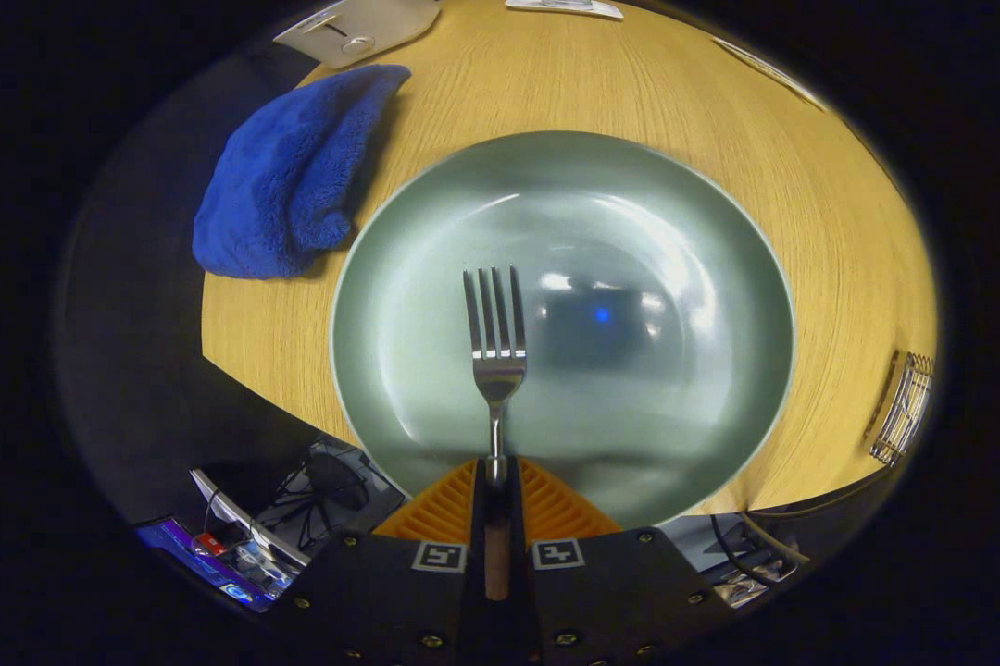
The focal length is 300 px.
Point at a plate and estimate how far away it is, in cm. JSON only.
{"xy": [644, 405], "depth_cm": 12.1}
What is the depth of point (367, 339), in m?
0.14
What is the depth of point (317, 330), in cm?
16.4
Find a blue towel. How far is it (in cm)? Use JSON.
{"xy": [270, 218], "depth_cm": 10.6}
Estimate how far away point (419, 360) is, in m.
0.14
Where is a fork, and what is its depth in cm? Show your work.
Position in the image: (501, 362)
Opposite edges: (475, 380), (524, 375)
Apparent size = √((524 - 475)² + (380 - 375)²) = 49 px
Actual size ≈ 2.3 cm
Distance from the camera = focal length × actual size / apparent size = 300 × 2.3 / 49 = 14.1 cm
